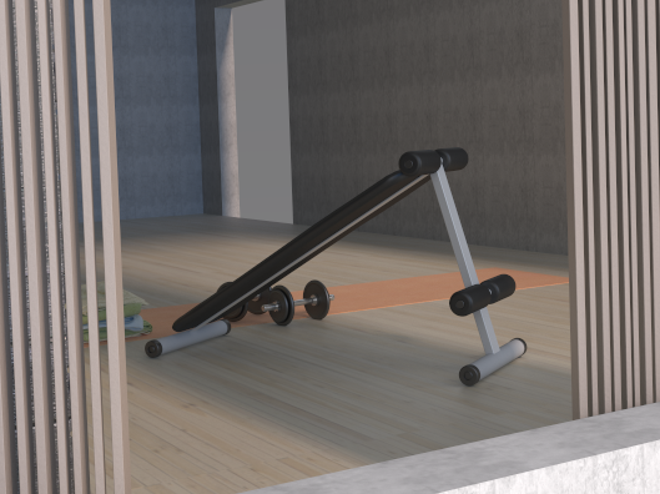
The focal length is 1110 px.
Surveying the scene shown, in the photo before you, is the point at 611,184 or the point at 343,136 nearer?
the point at 611,184

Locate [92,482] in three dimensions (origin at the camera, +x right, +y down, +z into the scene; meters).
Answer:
(-0.57, 0.57, 2.70)

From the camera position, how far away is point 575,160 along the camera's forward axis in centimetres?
213

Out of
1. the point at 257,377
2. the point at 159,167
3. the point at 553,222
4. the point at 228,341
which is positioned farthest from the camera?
the point at 159,167

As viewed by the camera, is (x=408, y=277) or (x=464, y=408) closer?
(x=464, y=408)

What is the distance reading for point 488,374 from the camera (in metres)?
3.64

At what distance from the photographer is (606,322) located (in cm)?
220

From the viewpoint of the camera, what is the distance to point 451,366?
152 inches

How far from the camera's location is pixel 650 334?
2.26m

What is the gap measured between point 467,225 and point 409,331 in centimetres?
322

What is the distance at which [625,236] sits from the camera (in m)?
2.21

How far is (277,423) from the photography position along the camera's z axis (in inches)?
125

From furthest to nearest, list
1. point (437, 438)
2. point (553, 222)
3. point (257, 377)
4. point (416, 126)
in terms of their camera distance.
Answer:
point (416, 126), point (553, 222), point (257, 377), point (437, 438)

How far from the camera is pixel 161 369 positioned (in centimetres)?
394

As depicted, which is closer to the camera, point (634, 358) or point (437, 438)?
point (634, 358)

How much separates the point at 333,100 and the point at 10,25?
7475 mm

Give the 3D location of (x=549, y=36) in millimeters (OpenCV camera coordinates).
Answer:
(1351, -1293, 6774)

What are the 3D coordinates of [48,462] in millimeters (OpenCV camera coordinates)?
(-416, 316, 1644)

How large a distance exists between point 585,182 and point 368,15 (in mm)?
6503

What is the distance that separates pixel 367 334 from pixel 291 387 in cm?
90

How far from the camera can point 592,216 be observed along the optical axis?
2.16 metres

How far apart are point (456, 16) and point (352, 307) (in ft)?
10.3

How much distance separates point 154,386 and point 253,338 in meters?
0.83
